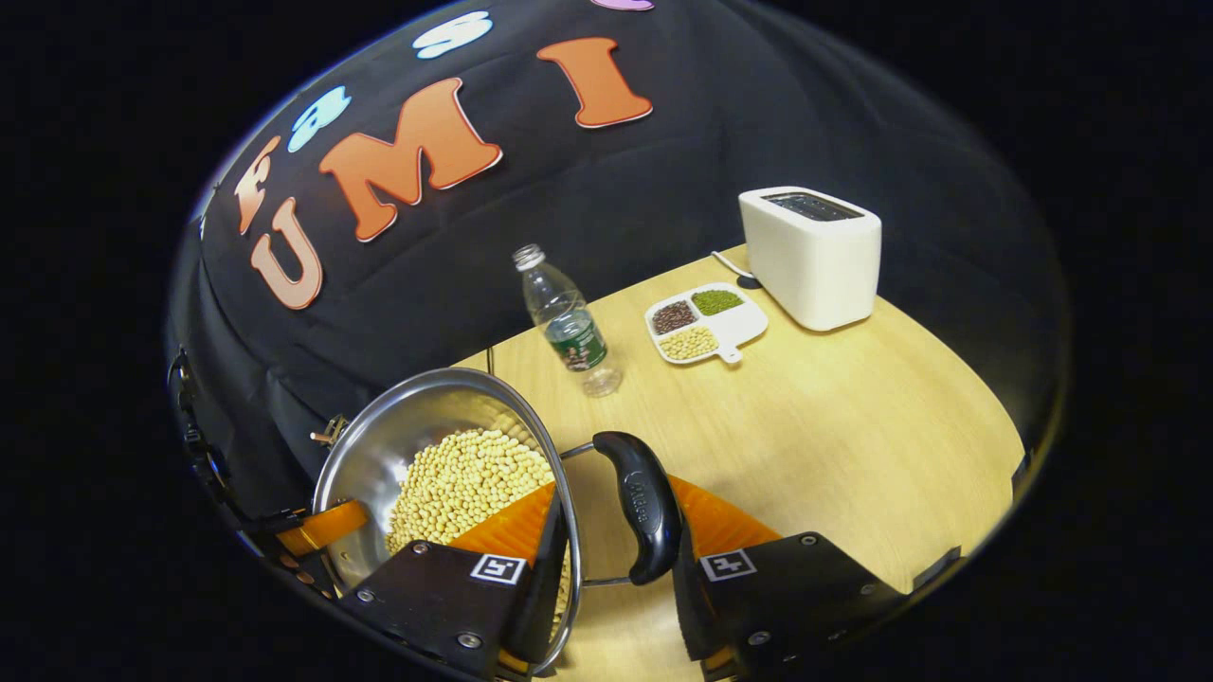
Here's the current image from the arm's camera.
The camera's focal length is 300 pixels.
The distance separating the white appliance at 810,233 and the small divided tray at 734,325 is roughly 16.9 centimeters.
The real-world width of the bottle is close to 5.3 centimeters.
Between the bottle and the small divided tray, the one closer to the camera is the bottle.
